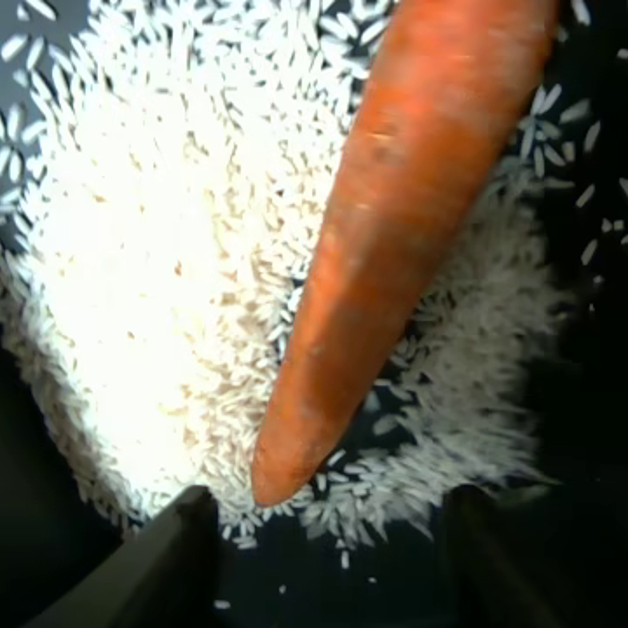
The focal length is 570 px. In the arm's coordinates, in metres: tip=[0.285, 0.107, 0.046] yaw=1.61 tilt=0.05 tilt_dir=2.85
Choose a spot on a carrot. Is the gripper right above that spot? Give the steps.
Carrot: at (454, 79)
Where the gripper would land: (319, 405)
Gap right in the image ~ 0.022 m
Gap up in the image ~ 0.068 m
Image right, in the arm's axes = (cos(yaw), sin(yaw)) = (cos(1.61), sin(1.61)) = (-0.039, 0.999)
Image up, in the arm's axes = (-sin(yaw), cos(yaw)) = (-0.999, -0.039)
Move = gap right * image right + gap up * image up = 0.022 * (-0.039, 0.999) + 0.068 * (-0.999, -0.039) = (-0.069, 0.019) m
Goal = tip + move = (0.285, 0.107) + (-0.069, 0.019) = (0.216, 0.126) m
Length of the move = sqrt((-0.069)**2 + 0.019**2) = 0.072 m
Lined up (within 0.02 m)? 0.072 >= 0.02, so no
